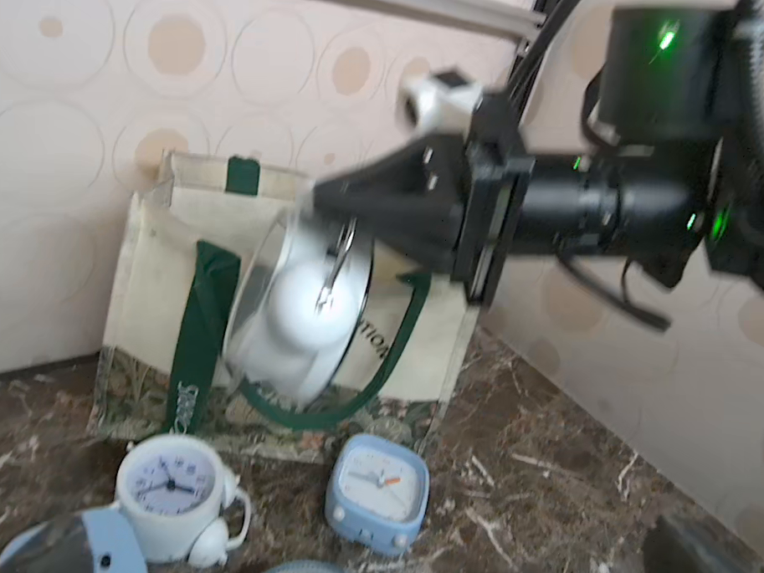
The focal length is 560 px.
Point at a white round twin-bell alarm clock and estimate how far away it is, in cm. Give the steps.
Pixel: (177, 483)
Edge pixels: (151, 438), (215, 564)
Size in the image = √((215 - 151)² + (564 - 438)²) = 141 px
Actual size ≈ 11.2 cm
Depth = focal length × actual size / size in the image = 560 × 11.2 / 141 = 44.5 cm
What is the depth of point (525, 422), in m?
0.719
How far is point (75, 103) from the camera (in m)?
0.528
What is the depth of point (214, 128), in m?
0.629
